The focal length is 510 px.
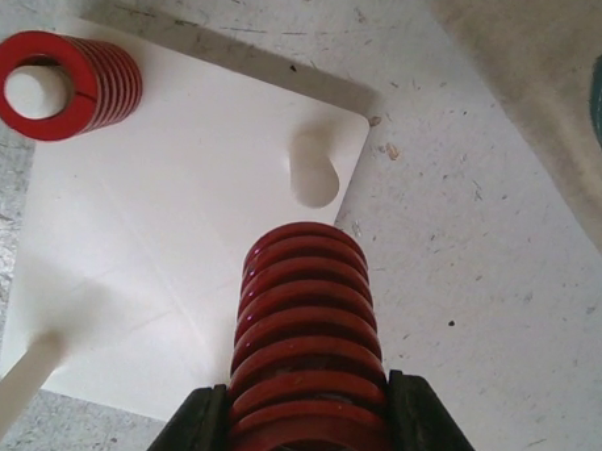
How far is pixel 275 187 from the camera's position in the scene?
21.5cm

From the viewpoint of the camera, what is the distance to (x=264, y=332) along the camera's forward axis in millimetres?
94

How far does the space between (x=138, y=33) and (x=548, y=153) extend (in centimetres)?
16.9

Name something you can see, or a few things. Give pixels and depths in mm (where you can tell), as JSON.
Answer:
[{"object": "large spring", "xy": [304, 313], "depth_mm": 94}, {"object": "bare peg", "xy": [313, 168]}, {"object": "cloth glove", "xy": [560, 90], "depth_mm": 198}, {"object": "short red spring", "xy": [62, 80], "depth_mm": 136}]

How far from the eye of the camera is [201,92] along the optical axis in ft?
0.662

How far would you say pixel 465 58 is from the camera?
0.203m

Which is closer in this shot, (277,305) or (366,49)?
(277,305)

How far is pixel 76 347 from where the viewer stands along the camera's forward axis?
220 mm

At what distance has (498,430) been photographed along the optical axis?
263mm

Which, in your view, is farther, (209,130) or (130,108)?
(209,130)

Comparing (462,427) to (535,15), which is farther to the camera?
(462,427)

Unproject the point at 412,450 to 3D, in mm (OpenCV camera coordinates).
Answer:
(15, 30, 68)

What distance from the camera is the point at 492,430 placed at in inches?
10.35

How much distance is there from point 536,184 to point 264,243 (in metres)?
0.153

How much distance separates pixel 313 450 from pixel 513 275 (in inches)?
6.77

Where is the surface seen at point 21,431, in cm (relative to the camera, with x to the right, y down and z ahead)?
(-14.1, 10.4, 25.2)

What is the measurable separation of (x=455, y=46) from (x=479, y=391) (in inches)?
6.47

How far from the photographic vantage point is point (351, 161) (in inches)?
8.05
